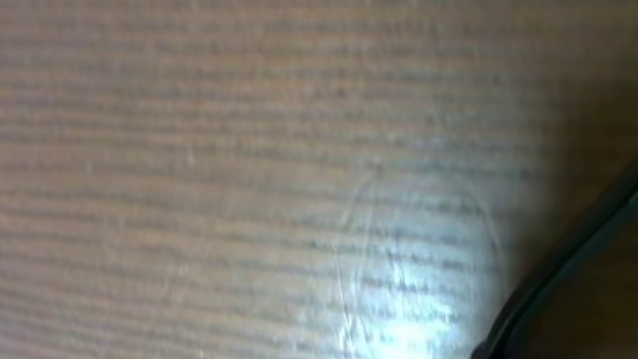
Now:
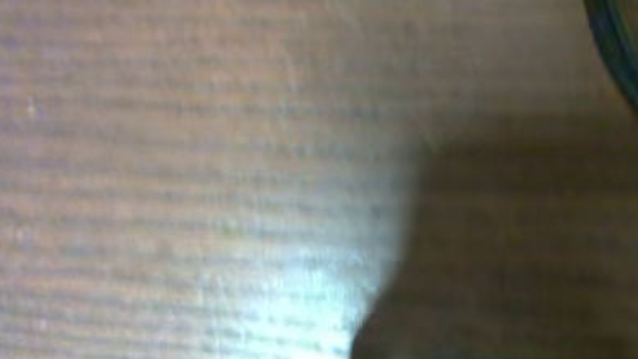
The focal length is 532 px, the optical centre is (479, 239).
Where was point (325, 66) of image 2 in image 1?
[471, 122]
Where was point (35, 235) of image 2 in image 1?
[194, 274]
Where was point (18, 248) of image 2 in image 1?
[180, 285]
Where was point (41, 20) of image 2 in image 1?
[201, 75]
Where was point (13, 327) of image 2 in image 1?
[176, 354]
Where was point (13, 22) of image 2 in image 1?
[177, 77]
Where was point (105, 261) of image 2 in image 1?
[255, 301]
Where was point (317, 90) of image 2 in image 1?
[462, 146]
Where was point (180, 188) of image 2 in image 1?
[325, 237]
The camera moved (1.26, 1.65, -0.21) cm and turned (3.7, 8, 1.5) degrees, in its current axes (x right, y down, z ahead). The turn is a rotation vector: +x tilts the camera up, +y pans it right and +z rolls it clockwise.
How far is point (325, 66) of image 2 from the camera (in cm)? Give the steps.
Match in image 1: (471, 122)
Lens distortion: small
Corrected for the turn = (471, 122) rotated by (-3.7, -8, -1.5) degrees = (394, 158)
Shift in y = 158 − 66 = 92 px
Pixels from centre = 158 − 239 = -81 px
Depth = (focal length × move down − pixels from centre × move ahead) / shift = (532 × 1.65 − (-81) × (-0.21)) / 92 = (877.8 − 17.01) / 92 = 860.79 / 92 = 9.4 cm
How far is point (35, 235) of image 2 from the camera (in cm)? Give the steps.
Match in image 1: (194, 274)
Lens distortion: too large to triangulate
Depth ≈ 10.2 cm
